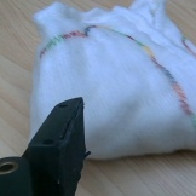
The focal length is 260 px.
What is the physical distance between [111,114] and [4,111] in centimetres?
9.0

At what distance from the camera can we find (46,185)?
71 millimetres

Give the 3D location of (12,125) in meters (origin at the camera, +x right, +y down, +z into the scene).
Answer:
(-0.056, 0.018, 0.182)

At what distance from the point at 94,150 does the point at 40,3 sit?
0.169 m

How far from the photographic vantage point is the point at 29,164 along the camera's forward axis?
0.070 m

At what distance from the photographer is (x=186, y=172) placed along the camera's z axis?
0.163 m

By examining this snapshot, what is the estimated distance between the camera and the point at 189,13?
9.93 inches

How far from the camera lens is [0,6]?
0.824ft

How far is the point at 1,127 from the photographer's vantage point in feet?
0.595

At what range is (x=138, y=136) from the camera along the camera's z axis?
0.142 m

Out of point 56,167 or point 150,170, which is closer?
point 56,167

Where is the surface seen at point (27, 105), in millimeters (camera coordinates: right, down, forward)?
(-49, 6, 191)

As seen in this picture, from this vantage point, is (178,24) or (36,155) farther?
(178,24)

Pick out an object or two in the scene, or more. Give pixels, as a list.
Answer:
- cloth (128, 92)

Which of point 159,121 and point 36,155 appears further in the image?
point 159,121

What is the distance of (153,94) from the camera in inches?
5.58

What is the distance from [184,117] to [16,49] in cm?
14.8

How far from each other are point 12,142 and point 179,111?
0.107 metres
